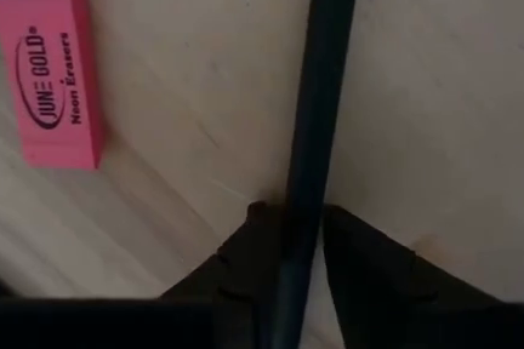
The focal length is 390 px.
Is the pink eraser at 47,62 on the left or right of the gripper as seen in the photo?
Left
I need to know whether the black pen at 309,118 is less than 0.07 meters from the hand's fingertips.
Yes
